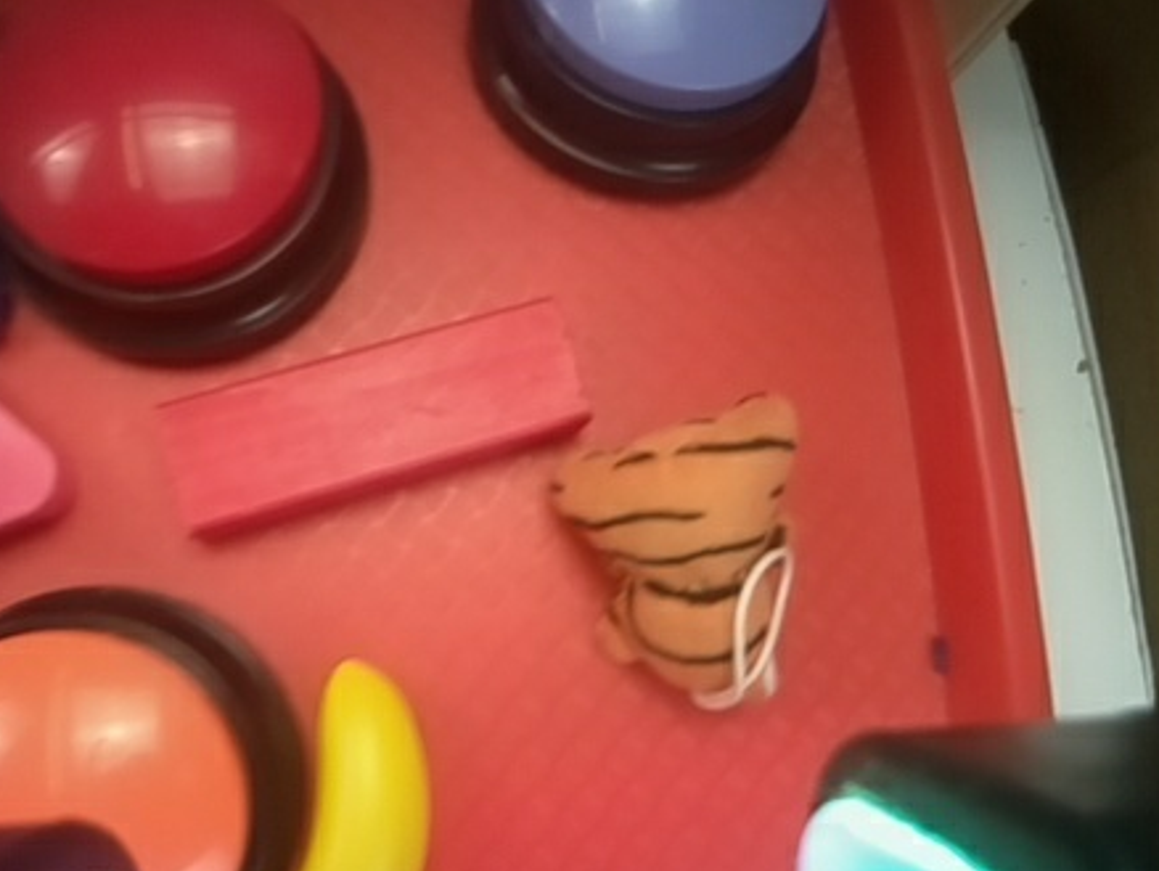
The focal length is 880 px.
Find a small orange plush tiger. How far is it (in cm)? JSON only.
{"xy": [686, 549], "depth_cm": 16.9}
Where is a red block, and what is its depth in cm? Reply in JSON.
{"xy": [371, 411], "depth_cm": 18.8}
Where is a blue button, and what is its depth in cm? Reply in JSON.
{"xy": [657, 33], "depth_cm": 18.4}
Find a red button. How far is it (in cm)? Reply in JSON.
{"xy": [162, 152], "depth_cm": 16.5}
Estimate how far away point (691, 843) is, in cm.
20.1
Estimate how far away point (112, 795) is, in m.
0.157
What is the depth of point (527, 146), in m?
0.210
